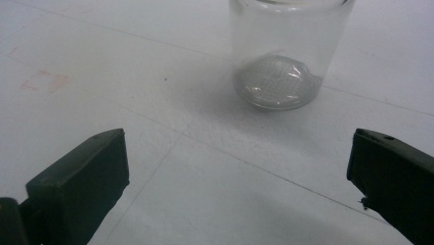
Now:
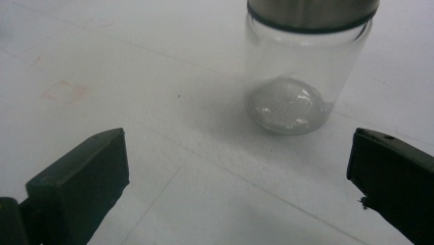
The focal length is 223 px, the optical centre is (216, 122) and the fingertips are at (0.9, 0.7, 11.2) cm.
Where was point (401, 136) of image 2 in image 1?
[391, 106]
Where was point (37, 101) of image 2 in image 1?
[16, 93]
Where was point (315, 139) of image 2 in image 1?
[307, 113]
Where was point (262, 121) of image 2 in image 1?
[252, 100]
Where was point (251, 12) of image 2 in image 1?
out of view
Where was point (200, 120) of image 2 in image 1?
[188, 102]
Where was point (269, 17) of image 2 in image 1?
out of view
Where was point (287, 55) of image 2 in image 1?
[274, 27]
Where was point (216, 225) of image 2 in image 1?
[210, 204]
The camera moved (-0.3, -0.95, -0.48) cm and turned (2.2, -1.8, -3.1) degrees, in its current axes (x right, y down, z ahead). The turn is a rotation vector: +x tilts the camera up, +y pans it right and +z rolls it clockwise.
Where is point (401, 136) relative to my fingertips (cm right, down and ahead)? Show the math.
Same point in image 1: (391, 106)
Lens distortion: small
Corrected for the turn = (391, 106) rotated by (-2.2, 1.8, 3.1) degrees = (403, 124)
Disparity in y = 124 - 136 = -12 px
Pixels from centre = 124 - 122 = 2 px
Depth = (focal length * move down - pixels from centre * move ahead) / disparity = (223 * (-0.95) - 2 * (-0.48)) / (-12) = (-211.85 - (-0.96)) / (-12) = -210.89 / (-12) = 17.6 cm
Right of the camera ≈ 14.8 cm
Down from the camera ≈ 1.1 cm
From the fingertips = (right, down, depth) - fingertips = (14.8, 1.1, 17.6) - (0.9, 0.7, 11.2) = (13.9, 0.4, 6.4) cm
Would closing now pinch that exact spot? no
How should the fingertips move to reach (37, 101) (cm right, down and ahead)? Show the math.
Same point in image 1: (16, 93)
Lens distortion: small
Corrected for the turn = (16, 93) rotated by (-2.2, 1.8, 3.1) degrees = (31, 92)
Disparity in y = 92 - 101 = -9 px, too small to triangulate
Estimated depth ≈ 23.8 cm
Right of the camera ≈ -19.3 cm
Down from the camera ≈ -2.2 cm
From the fingertips = (right, down, depth) - fingertips = (-19.3, -2.2, 23.8) - (0.9, 0.7, 11.2) = (-20.2, -2.9, 12.6) cm
Would closing now pinch that exact spot? no
